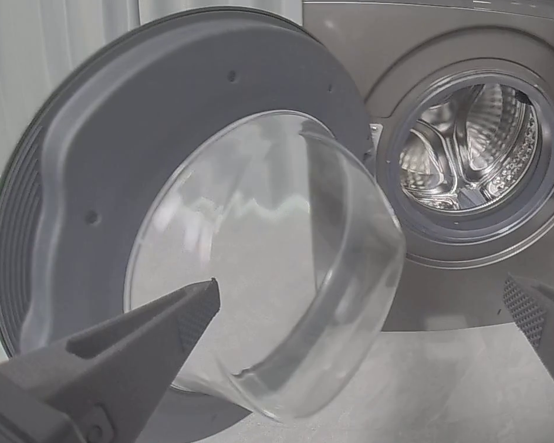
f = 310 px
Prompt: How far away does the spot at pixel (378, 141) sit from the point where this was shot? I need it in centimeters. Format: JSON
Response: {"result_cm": 45.3}

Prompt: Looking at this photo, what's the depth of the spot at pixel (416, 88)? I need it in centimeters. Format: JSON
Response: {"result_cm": 38.8}

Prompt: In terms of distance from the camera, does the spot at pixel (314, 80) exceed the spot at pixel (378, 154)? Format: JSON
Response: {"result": false}

